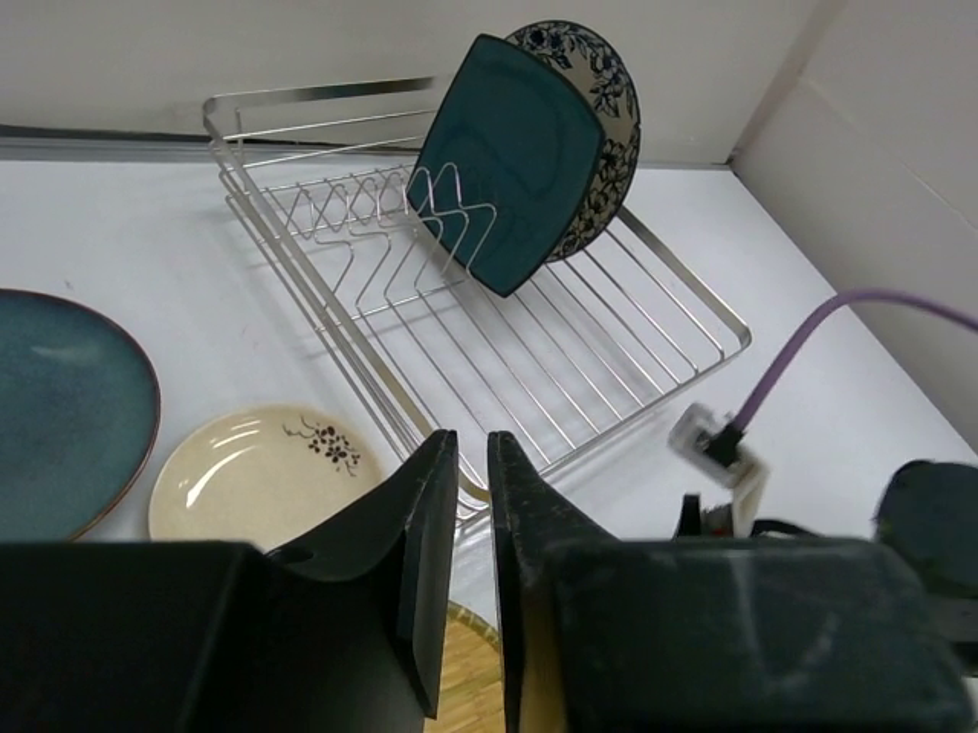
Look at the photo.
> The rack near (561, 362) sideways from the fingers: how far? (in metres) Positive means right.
0.071
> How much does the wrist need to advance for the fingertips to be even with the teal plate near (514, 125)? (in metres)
0.401
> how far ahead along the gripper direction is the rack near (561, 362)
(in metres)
0.289
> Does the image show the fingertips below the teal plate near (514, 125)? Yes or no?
yes
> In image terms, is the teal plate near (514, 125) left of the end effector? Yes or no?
no
